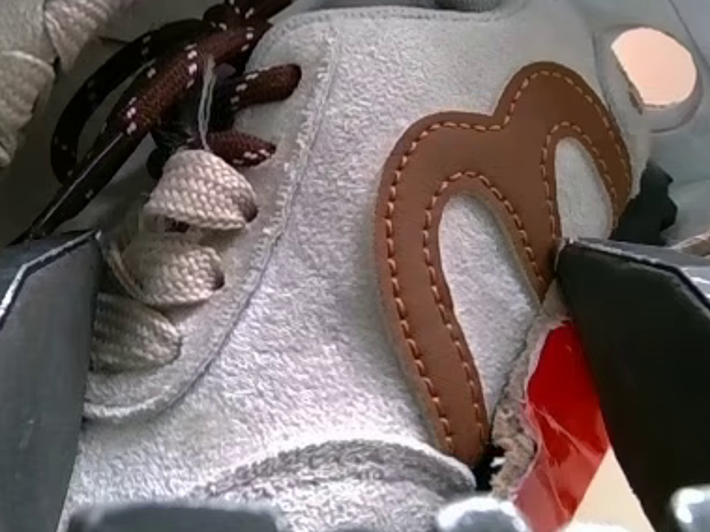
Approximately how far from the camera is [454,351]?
0.100m

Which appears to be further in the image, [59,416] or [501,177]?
[501,177]

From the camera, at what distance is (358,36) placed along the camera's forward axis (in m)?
0.106

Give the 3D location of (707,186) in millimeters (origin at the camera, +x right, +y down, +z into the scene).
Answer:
(65, -15, 143)

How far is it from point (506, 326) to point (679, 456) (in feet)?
0.099

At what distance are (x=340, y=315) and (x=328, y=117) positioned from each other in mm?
27

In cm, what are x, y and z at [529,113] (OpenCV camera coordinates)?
(2.6, -2.4, 11.6)

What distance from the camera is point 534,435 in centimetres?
10.1

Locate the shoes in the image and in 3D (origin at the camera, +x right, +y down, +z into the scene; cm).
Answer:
[341,298], at (-0.2, 0.4, 9.6)

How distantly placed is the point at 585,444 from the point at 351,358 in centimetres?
3.7

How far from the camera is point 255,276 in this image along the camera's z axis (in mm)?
96

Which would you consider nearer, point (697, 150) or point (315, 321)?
point (315, 321)

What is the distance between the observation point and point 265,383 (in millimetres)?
93

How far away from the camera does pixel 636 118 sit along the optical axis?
135 millimetres

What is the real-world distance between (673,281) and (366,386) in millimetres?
37

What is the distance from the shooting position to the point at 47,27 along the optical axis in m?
0.090

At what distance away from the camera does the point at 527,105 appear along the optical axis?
11.6cm
